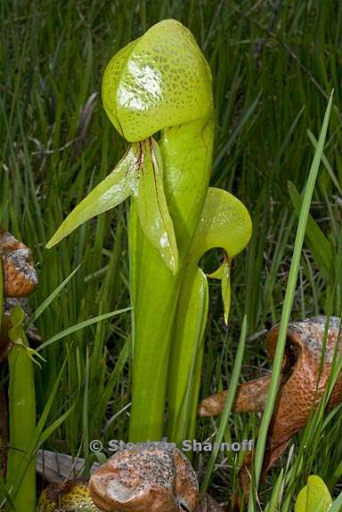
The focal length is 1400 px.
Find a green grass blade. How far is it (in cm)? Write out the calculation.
Pixel: (288, 306)
Edge pixels: (248, 508), (330, 96)
Size in pixels = √((330 − 248)² + (508 − 96)²) = 420 px
Actual size ≈ 29.4 cm
Distance = focal length × actual size / size in pixels = 1400 × 29.4 / 420 = 98.0 cm
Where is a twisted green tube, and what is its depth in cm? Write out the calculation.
Pixel: (158, 201)
Edge pixels: (154, 439), (165, 20)
Size in pixels = √((165 − 154)² + (439 − 20)²) = 419 px
Actual size ≈ 30.6 cm
Distance = focal length × actual size / size in pixels = 1400 × 30.6 / 419 = 102.2 cm
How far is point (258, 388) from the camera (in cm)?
109.2
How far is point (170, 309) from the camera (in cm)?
107.0
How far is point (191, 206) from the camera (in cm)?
104.0
